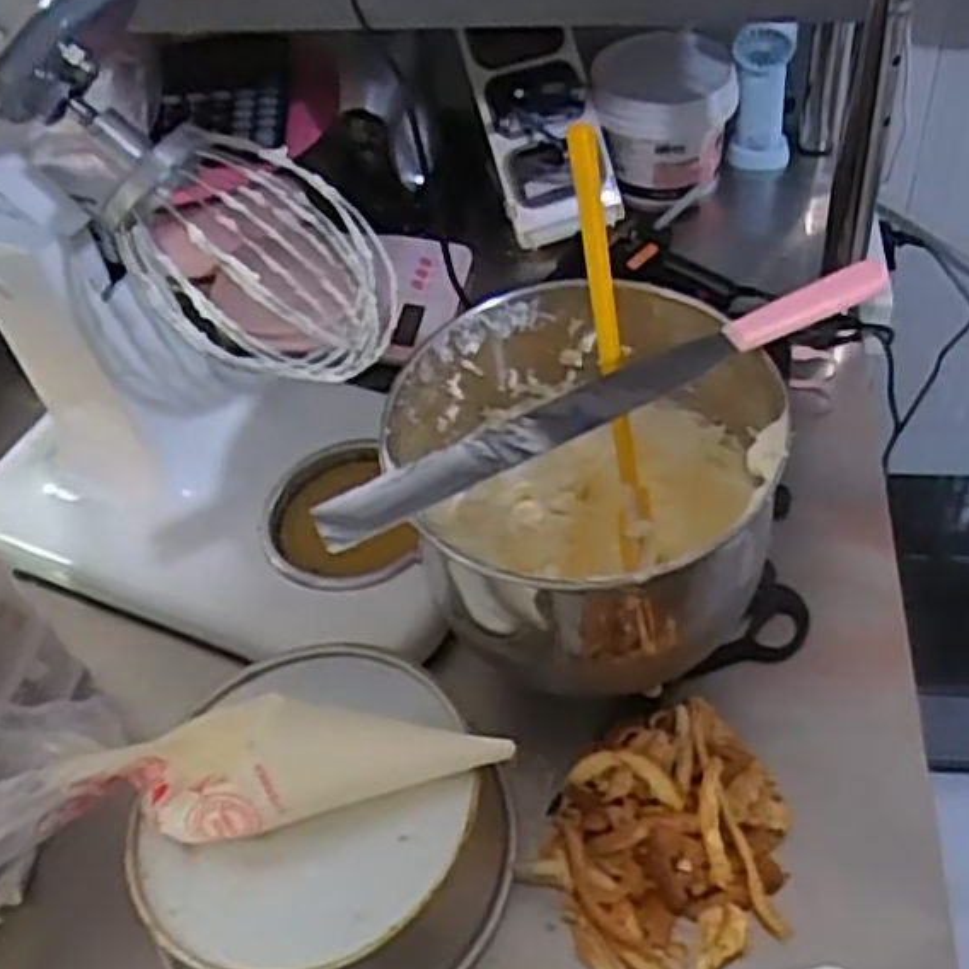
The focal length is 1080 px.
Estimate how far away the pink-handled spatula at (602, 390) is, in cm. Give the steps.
Opposite edges: (318, 535), (881, 263)
Actual size ≈ 34.4 cm
Apparent size = sqrt((881 - 318)^2 + (535 - 263)^2) = 625 px
Depth = focal length * actual size / apparent size = 1080 * 34.4 / 625 = 59.4 cm
